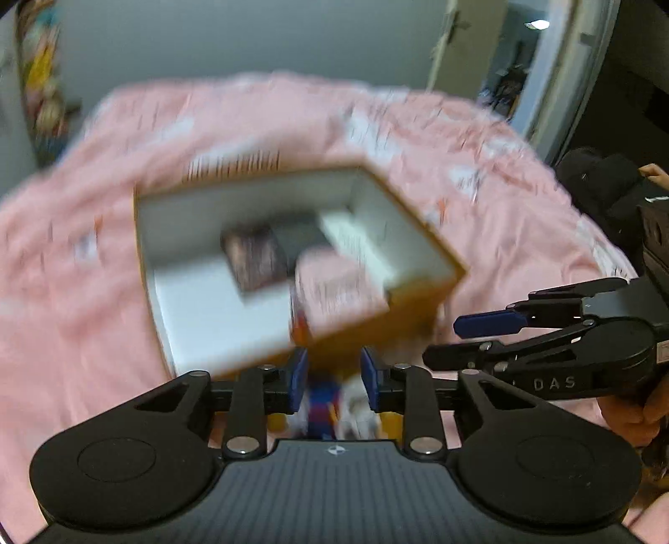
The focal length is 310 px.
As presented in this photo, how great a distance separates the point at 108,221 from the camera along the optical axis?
0.359m

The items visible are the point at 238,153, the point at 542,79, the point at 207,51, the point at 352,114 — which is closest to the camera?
the point at 238,153

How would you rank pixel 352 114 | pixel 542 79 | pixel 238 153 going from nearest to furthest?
pixel 238 153 → pixel 352 114 → pixel 542 79

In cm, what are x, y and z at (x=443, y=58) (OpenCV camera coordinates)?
(73.3, -148.7, 162.8)

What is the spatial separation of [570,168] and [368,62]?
1658 mm

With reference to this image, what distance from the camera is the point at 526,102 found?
2495mm

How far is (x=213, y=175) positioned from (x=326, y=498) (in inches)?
12.94

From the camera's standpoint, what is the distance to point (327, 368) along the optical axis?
28.5cm

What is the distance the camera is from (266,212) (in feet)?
1.287

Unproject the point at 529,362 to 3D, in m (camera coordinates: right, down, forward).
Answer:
(0.089, 0.038, 0.120)

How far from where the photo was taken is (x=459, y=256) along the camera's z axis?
384 mm

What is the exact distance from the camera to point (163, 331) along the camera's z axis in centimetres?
28.8

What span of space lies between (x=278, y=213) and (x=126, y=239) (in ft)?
0.713

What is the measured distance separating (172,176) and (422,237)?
0.406m

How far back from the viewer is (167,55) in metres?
1.263

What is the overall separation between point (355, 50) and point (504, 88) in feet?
9.509

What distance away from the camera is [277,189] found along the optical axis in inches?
14.66

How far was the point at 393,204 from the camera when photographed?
36.7cm

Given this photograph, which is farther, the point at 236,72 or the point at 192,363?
the point at 236,72

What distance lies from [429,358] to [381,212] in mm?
248

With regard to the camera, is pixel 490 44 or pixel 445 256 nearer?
pixel 445 256

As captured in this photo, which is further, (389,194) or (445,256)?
(389,194)

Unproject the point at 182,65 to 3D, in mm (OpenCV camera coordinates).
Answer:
(-897, -1258, 1356)
